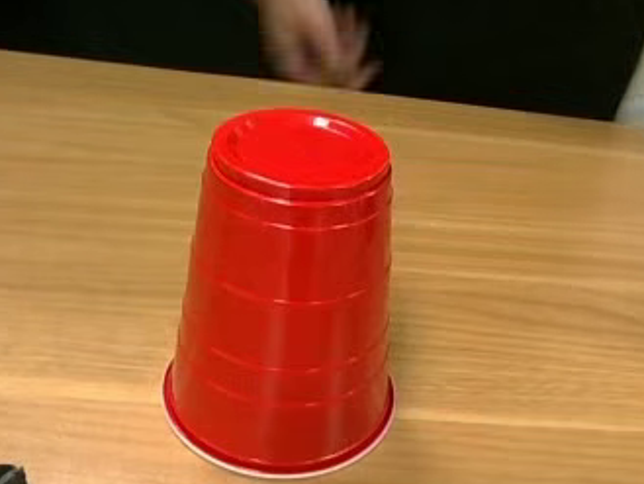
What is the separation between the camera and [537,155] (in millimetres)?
553

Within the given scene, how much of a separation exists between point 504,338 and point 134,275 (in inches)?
7.18

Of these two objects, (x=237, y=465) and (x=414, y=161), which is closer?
(x=237, y=465)

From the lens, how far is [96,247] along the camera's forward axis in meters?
0.397

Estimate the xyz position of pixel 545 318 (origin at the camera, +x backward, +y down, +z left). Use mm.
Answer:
(-384, 39, -114)

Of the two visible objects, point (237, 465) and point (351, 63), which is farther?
point (351, 63)

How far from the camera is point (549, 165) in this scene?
538 millimetres

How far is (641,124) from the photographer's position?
678mm

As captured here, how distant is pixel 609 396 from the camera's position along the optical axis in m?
0.339

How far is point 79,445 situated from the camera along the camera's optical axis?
290 millimetres

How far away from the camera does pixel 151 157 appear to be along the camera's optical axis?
0.484 metres

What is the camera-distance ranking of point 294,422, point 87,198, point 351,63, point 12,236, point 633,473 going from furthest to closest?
point 351,63
point 87,198
point 12,236
point 633,473
point 294,422

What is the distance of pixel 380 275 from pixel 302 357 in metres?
0.040

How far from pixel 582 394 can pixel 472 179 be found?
202mm

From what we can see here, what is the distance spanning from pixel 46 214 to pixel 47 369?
4.78 inches

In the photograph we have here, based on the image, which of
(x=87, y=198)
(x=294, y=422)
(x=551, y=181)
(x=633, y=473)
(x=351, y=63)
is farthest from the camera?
(x=351, y=63)

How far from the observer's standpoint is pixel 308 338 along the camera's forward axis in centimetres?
26.5

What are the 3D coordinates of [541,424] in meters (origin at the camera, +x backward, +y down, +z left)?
(-0.321, 0.078, -0.094)

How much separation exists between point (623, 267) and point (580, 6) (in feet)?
0.957

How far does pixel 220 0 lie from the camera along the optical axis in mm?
671

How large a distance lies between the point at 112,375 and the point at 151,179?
16.6 cm

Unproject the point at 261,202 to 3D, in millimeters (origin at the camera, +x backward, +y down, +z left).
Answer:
(-245, -12, 19)

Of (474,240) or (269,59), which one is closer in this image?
(474,240)
